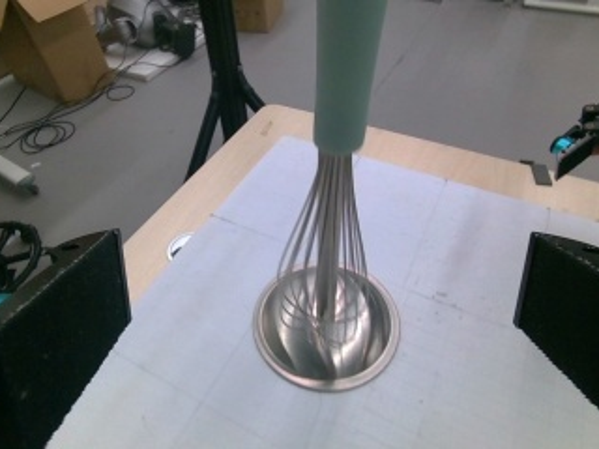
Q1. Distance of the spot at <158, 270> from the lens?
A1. about 47.5 cm

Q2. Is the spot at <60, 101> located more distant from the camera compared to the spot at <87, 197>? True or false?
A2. true

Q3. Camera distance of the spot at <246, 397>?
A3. about 37.0 cm

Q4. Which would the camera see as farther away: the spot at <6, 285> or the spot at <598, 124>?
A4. the spot at <6, 285>

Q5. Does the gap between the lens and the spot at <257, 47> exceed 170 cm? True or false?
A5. true

